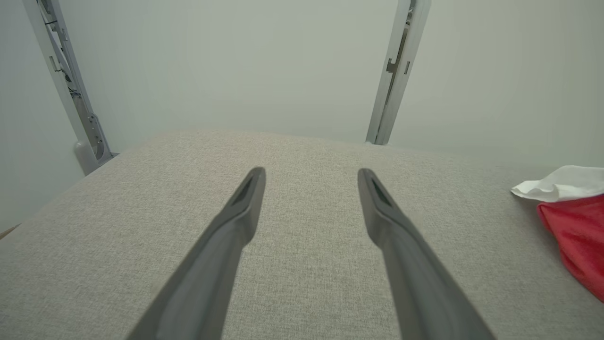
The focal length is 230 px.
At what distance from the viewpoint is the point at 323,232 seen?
0.810 feet

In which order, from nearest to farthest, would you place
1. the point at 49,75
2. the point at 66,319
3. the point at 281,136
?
1. the point at 66,319
2. the point at 281,136
3. the point at 49,75

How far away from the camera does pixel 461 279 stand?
21.2 centimetres

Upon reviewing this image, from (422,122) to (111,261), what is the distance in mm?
790

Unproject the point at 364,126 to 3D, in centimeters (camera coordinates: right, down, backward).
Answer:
(20.6, -11.7, -74.9)

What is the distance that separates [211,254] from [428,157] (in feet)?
1.454

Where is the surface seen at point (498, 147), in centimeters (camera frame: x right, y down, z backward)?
(65.3, -5.1, -74.5)

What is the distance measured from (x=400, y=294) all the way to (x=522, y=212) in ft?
1.177

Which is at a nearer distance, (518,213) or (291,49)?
(518,213)

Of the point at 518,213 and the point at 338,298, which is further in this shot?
the point at 518,213

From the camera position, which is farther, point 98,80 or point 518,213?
point 98,80

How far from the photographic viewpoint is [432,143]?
758 millimetres

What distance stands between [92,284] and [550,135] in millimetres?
1138

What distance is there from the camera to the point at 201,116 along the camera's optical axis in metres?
0.773

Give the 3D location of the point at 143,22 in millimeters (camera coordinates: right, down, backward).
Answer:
(-447, -398, -633)

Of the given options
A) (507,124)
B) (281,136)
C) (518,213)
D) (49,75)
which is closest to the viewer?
(518,213)

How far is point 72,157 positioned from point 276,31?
0.645 m

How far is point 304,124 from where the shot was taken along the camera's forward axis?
76.0 centimetres

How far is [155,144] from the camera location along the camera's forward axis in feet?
1.328

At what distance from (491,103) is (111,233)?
3.032 ft

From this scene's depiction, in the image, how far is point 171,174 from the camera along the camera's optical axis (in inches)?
12.67

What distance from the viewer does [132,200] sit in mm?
273

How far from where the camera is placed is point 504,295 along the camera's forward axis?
7.89 inches
